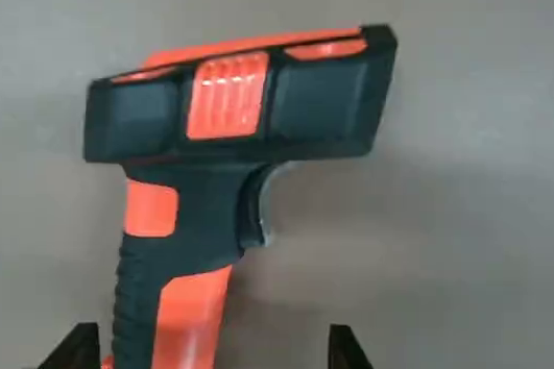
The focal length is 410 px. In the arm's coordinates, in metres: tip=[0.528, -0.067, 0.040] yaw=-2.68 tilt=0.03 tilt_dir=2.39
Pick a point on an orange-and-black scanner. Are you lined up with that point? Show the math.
Orange-and-black scanner: pixel (199, 124)
Going straight down, the gripper lands at: (216, 327)
Offset right in the image ~ -0.003 m
Offset up in the image ~ 0.077 m
Image right, in the arm's axes = (cos(yaw), sin(yaw)) = (cos(-2.68), sin(-2.68)) = (-0.895, -0.445)
Image up, in the arm's axes = (-sin(yaw), cos(yaw)) = (0.445, -0.895)
Move = offset right * image right + offset up * image up = -0.003 * (-0.895, -0.445) + 0.077 * (0.445, -0.895) = (0.037, -0.068) m
Target = tip + move = (0.528, -0.067) + (0.037, -0.068) = (0.565, -0.135) m
Distance to move = sqrt(0.037**2 + (-0.068)**2) = 0.077 m
Lined up (within 0.02 m)? 0.077 >= 0.02, so no
